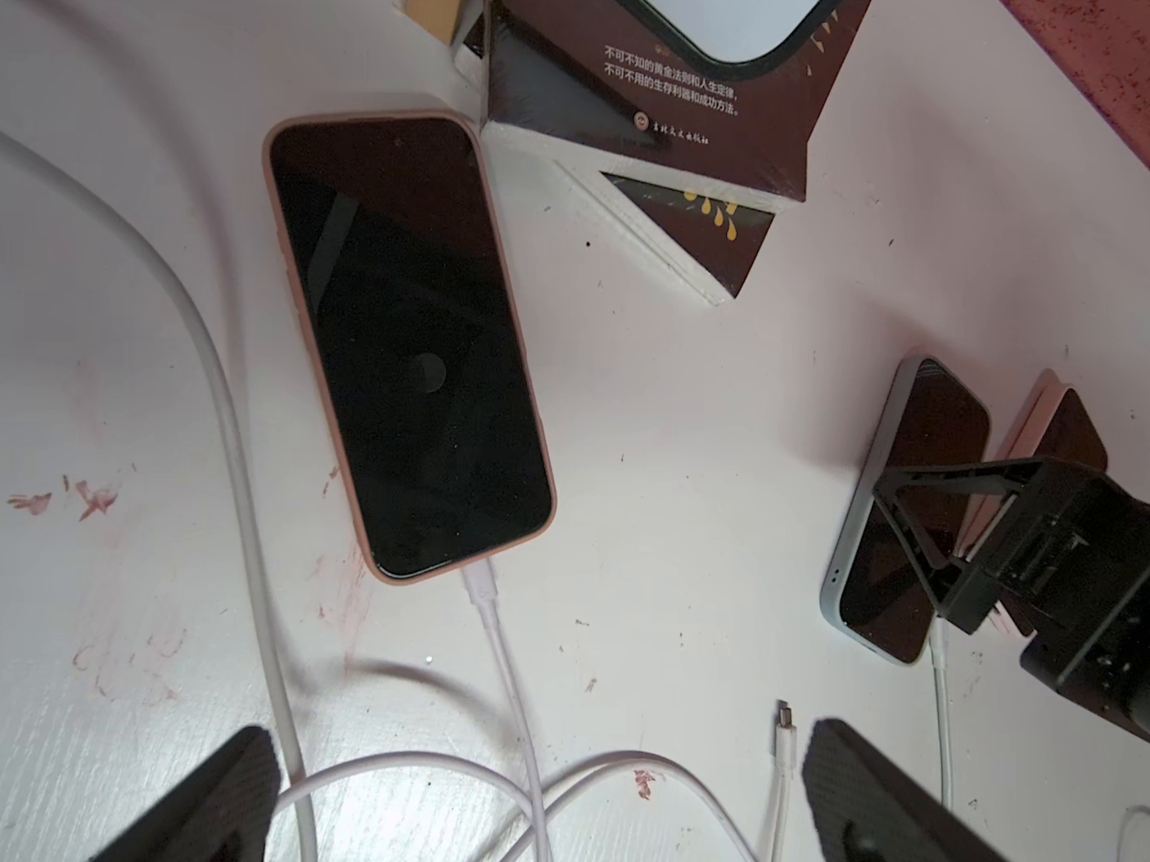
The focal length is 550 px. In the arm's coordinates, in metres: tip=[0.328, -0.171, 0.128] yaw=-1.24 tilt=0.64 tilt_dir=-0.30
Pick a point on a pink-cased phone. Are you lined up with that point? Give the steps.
Pink-cased phone: pixel (408, 348)
Going straight down, the gripper lands at: (412, 595)
Gap right in the picture ≈ -0.003 m
Gap up in the picture ≈ 0.084 m
Picture right, in the arm's axes = (cos(yaw), sin(yaw)) = (cos(-1.24), sin(-1.24)) = (0.325, -0.946)
Picture up, in the arm's axes = (-sin(yaw), cos(yaw)) = (0.946, 0.325)
Move = gap right × picture right + gap up × picture up = -0.003 × (0.325, -0.946) + 0.084 × (0.946, 0.325) = (0.078, 0.030) m
Goal = tip + move = (0.328, -0.171) + (0.078, 0.030) = (0.406, -0.141) m
Distance to move = √(0.078² + 0.030²) = 0.084 m
Lined up (within 0.02 m)? 0.084 ≥ 0.02, so no
